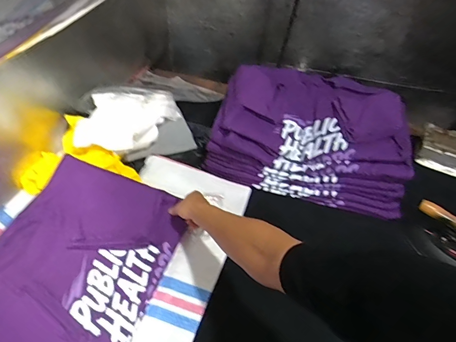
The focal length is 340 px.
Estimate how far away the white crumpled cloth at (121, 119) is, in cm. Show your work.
Opposite edges: (81, 120), (180, 118)
Real size ≈ 27.3 cm
Size in the image = √((180 − 81)² + (120 − 118)²) = 99 px
Distance = focal length × real size ÷ size in the image = 340 × 27.3 ÷ 99 = 93.8 cm
